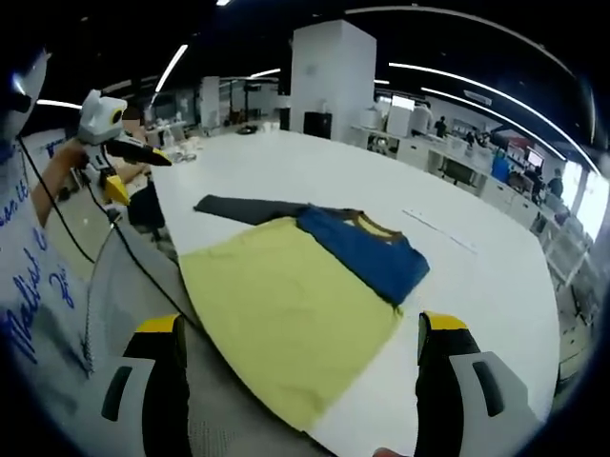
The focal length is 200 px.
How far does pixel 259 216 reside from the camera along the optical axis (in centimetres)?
50.1

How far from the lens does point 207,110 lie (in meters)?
4.787

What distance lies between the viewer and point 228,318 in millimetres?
269

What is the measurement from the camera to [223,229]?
45.1 cm

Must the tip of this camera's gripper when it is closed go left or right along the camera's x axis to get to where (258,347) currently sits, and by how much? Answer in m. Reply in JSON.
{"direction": "left", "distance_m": 0.069}

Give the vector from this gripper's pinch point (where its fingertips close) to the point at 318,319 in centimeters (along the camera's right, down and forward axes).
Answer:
(1.5, 8.0, 15.2)

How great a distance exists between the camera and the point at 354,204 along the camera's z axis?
57.9 centimetres

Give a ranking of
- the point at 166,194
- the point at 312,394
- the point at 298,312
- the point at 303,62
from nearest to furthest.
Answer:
the point at 312,394 < the point at 298,312 < the point at 166,194 < the point at 303,62

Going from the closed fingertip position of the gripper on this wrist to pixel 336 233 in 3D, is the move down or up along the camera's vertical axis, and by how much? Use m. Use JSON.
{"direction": "up", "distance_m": 0.045}

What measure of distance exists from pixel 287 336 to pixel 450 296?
1.044 feet

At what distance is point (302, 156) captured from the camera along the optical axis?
3.164 ft

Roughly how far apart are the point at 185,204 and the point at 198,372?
0.496m

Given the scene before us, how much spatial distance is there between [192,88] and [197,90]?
21.5cm

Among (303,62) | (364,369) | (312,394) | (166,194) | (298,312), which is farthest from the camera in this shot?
(303,62)

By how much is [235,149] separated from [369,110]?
6.747 feet

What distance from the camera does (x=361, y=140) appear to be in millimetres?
3122

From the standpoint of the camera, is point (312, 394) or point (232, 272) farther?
point (232, 272)

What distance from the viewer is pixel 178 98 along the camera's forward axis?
4076 millimetres

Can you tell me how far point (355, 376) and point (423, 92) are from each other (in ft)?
23.968

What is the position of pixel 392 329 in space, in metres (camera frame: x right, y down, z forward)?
(0.139, 0.155, 0.259)

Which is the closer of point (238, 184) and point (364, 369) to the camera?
point (364, 369)

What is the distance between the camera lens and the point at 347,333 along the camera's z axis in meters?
0.259

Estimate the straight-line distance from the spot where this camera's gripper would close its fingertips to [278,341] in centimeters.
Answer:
16.2

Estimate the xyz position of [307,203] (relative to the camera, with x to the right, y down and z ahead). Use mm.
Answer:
(17, -73, 572)

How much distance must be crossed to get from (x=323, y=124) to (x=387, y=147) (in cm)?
230.2

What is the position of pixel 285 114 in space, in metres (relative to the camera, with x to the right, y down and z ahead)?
(-0.297, -2.137, 3.334)

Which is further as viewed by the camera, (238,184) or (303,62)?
(303,62)
